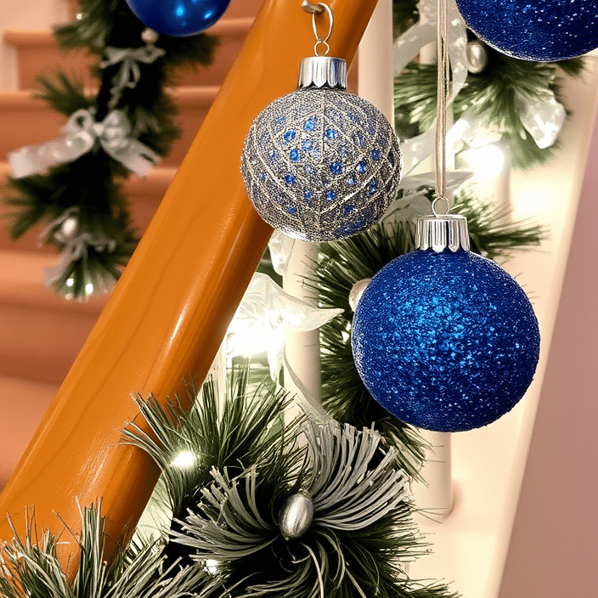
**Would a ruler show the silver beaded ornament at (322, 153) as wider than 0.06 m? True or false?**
true

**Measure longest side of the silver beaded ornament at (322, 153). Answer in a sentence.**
Judging from the image, the silver beaded ornament at (322, 153) is about 0.121 m long.

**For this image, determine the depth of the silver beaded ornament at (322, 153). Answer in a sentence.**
The z-distance from the camera to the silver beaded ornament at (322, 153) is 0.560 m.

